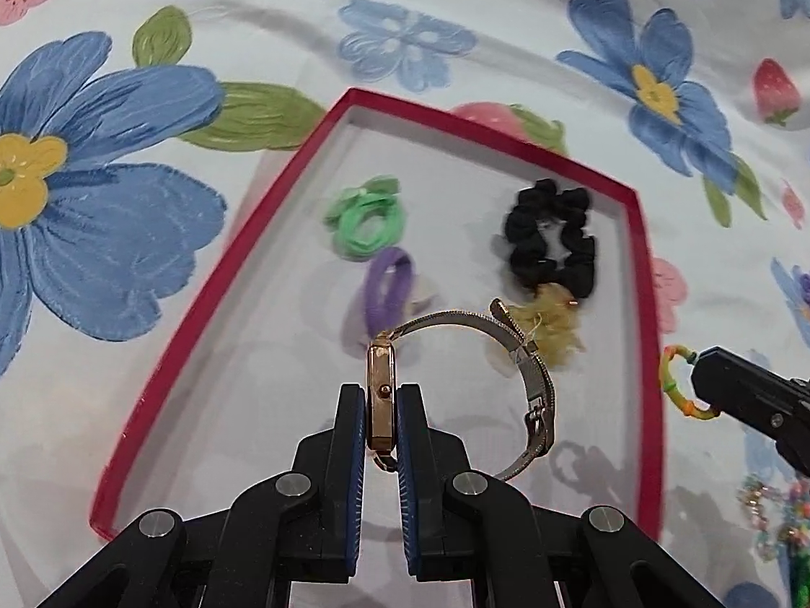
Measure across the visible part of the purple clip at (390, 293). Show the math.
Actual size ~ 2.1 cm
Endpoints: (363, 287), (408, 298)
Size in pixels = sqrt((408 - 363)**2 + (298 - 287)**2) = 46 px
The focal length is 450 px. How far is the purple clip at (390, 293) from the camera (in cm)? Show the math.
Depth = focal length * actual size / size in pixels = 450 * 2.1 / 46 = 20.5 cm
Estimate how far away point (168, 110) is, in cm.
23.9
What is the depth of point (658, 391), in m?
0.182
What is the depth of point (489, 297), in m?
0.230
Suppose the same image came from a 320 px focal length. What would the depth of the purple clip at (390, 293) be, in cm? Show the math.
Depth = focal length * actual size / size in pixels = 320 * 2.1 / 46 = 14.6 cm
